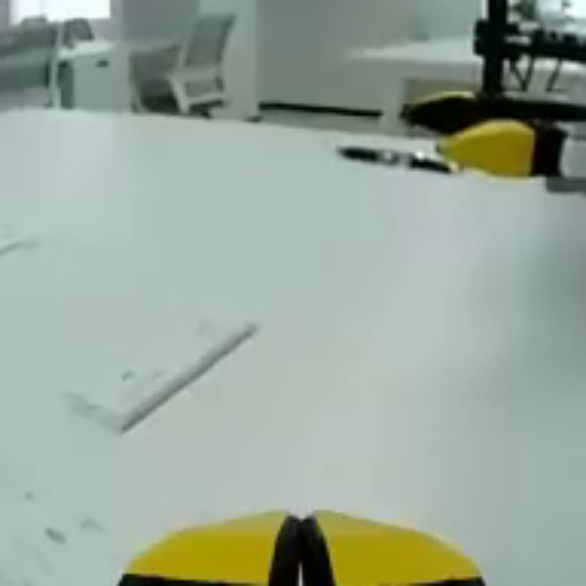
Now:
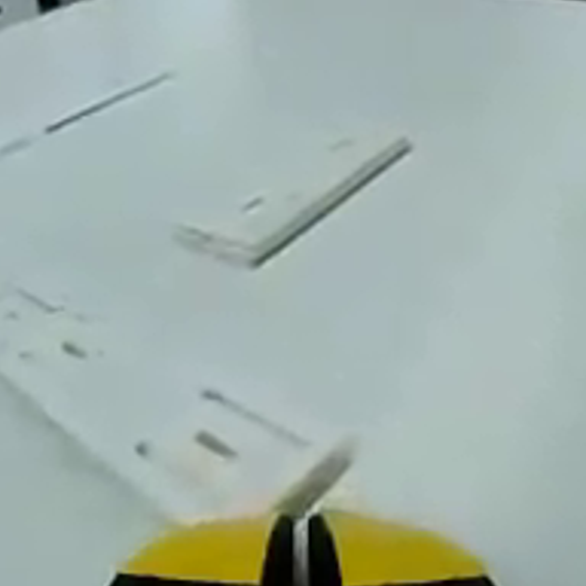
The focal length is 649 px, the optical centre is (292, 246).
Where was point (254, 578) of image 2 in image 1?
on the gripper
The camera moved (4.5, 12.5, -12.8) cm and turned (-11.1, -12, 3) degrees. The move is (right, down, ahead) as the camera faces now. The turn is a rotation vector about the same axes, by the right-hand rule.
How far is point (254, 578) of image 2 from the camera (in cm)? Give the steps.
Match in image 1: it moves with the camera, so can't triangulate
Depth ≈ 8.9 cm
